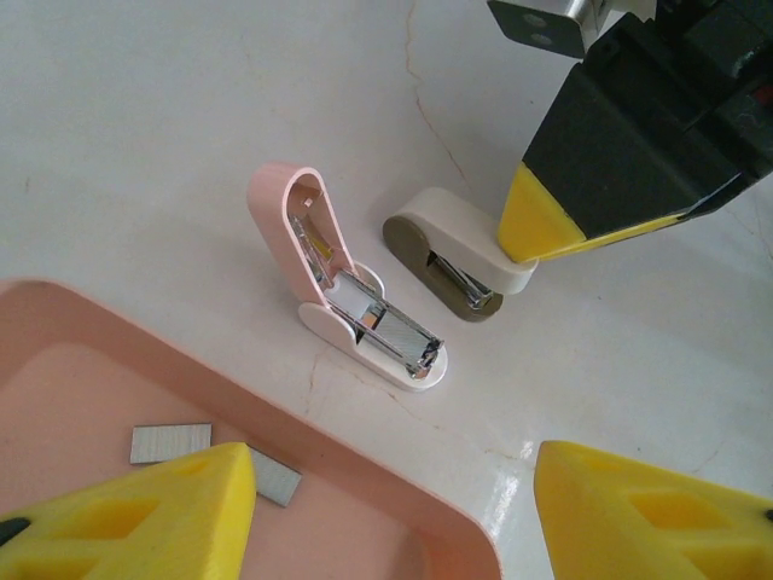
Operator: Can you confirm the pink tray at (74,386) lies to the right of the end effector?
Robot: No
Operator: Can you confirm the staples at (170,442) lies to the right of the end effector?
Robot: No
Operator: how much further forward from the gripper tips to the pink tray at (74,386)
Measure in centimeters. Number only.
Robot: 6.6
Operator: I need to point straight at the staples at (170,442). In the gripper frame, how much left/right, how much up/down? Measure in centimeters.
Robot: left 7.9, down 5.0
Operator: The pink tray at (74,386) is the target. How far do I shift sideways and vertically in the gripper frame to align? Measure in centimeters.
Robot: left 11.3, down 3.2
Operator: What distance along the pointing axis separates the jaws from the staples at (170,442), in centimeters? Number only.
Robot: 5.8
